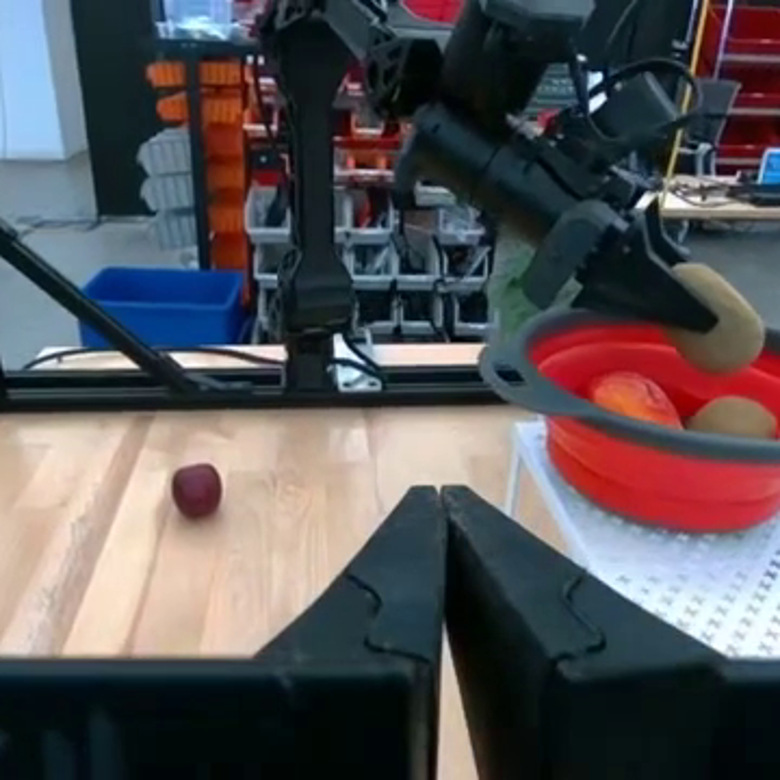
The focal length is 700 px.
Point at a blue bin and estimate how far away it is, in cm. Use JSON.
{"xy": [178, 310], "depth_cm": 241.4}
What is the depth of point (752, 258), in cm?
446.6
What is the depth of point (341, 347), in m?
0.86
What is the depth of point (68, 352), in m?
0.90
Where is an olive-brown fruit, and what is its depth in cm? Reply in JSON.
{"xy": [733, 414], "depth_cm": 41.6}
